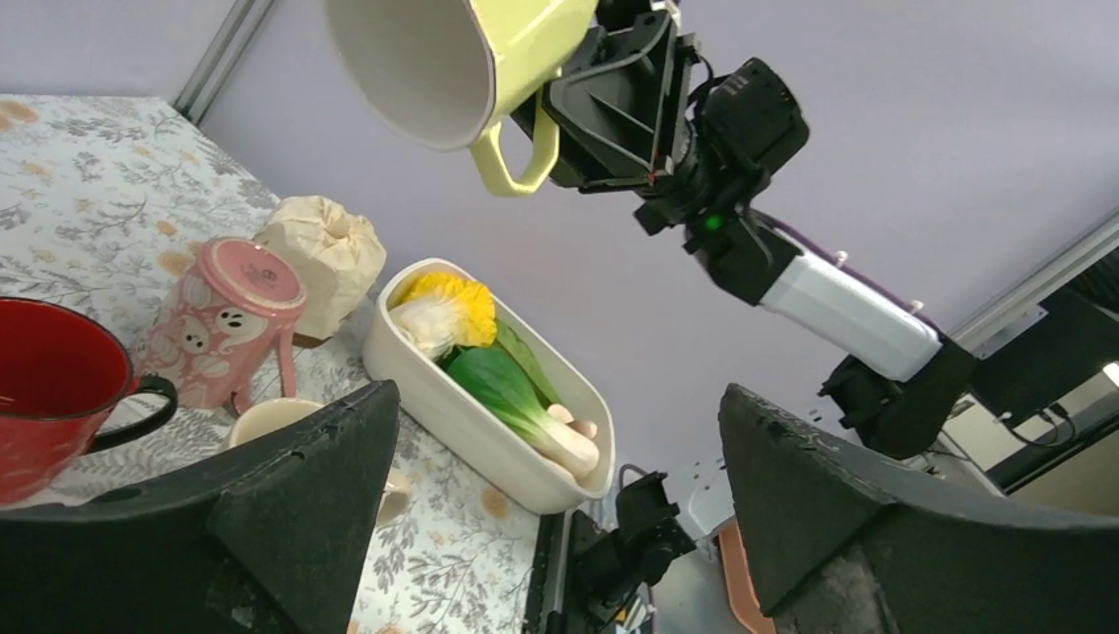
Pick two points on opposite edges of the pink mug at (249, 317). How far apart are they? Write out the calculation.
Actual span ≈ 13.5 cm
Opposite edges: (188, 406), (286, 264)
Apparent span = √((286 − 188)² + (406 − 264)²) = 173 px
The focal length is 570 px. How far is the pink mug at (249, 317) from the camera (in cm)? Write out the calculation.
Distance from the camera = focal length × actual span ÷ apparent span = 570 × 13.5 ÷ 173 = 44.5 cm
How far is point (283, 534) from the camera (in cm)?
8.9
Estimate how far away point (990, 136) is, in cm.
74.2
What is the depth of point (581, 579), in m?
0.616
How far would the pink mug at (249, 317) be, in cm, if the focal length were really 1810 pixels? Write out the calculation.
Distance from the camera = focal length × actual span ÷ apparent span = 1810 × 13.5 ÷ 173 = 141.2 cm
